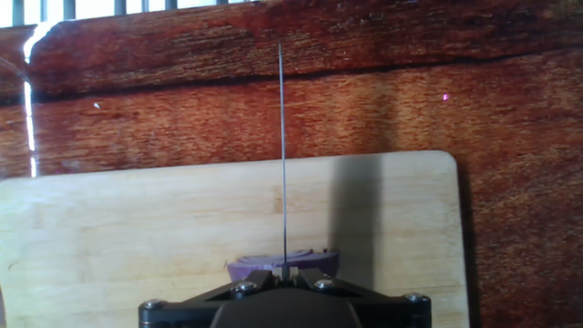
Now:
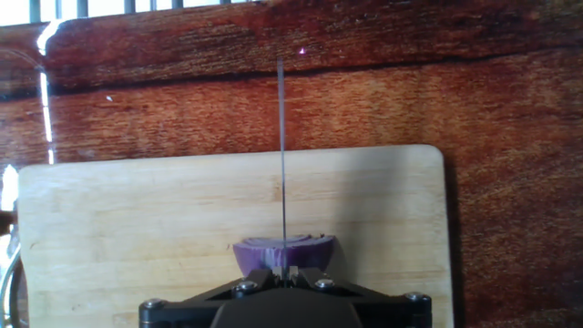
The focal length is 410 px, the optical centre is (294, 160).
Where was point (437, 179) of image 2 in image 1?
[451, 188]
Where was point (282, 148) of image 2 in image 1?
[283, 157]
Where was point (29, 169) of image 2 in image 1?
[9, 183]
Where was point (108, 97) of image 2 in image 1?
[96, 105]
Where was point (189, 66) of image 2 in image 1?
[182, 71]
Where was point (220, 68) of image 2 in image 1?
[217, 72]
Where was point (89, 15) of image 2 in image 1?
[77, 17]
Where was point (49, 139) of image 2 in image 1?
[32, 150]
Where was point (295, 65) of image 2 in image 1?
[297, 68]
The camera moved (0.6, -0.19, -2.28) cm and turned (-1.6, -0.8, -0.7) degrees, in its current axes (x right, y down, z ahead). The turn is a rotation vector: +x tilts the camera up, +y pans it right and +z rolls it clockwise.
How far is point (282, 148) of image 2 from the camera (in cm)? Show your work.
Same point in image 1: (283, 157)
Lens distortion: small
Corrected for the turn = (283, 157) rotated by (1.6, 0.8, 0.7) degrees = (289, 145)
Parallax in x = 289 - 282 = 7 px, too small to triangulate
Depth ≈ 32.6 cm
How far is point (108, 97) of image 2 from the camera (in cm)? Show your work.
Same point in image 1: (96, 105)
Lens distortion: small
Corrected for the turn = (96, 105) rotated by (1.6, 0.8, 0.7) degrees = (103, 91)
Parallax in y = 91 - 97 = -6 px, too small to triangulate
Depth ≈ 34.2 cm
